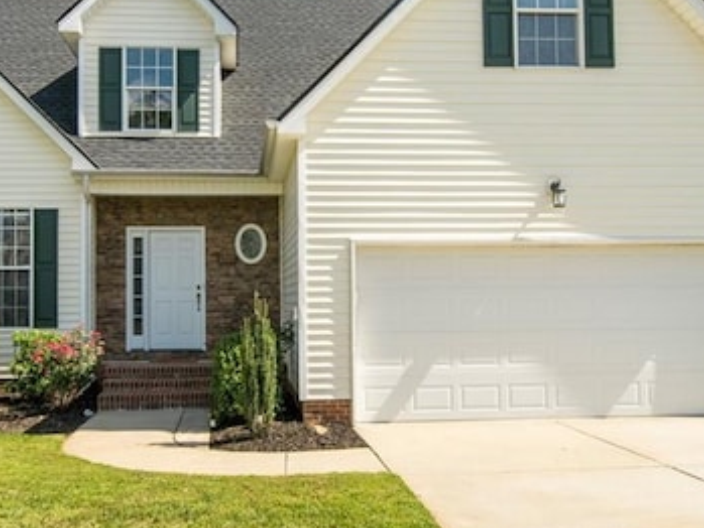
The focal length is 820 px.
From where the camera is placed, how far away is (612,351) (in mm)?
10348

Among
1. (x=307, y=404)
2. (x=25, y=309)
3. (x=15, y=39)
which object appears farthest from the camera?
(x=15, y=39)

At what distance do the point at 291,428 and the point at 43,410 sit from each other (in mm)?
3998

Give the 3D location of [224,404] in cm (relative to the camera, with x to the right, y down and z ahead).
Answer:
(-145, 160, 963)

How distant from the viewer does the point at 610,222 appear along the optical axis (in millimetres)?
10222

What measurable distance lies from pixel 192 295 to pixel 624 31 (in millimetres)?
7828

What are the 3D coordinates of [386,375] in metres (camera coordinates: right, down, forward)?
(0.42, 1.36, 10.14)

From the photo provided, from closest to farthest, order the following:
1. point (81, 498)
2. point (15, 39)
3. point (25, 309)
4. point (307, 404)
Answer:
point (81, 498), point (307, 404), point (25, 309), point (15, 39)

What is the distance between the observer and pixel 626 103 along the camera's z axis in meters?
10.3

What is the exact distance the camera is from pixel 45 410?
37.2 ft

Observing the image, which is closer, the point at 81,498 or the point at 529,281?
the point at 81,498

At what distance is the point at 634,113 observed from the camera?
10.3 meters

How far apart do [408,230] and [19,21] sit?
397 inches

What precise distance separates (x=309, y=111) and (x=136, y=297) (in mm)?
5433

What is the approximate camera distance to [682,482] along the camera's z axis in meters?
6.83

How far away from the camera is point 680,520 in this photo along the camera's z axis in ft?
18.7

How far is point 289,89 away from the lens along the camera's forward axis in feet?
48.7

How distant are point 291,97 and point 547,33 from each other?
18.5ft

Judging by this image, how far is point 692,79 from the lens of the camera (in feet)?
33.8

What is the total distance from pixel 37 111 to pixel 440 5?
6428 millimetres

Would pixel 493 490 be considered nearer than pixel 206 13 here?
Yes

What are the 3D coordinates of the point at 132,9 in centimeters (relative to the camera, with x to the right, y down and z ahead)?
(-366, -425, 1361)

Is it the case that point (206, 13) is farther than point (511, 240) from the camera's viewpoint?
Yes
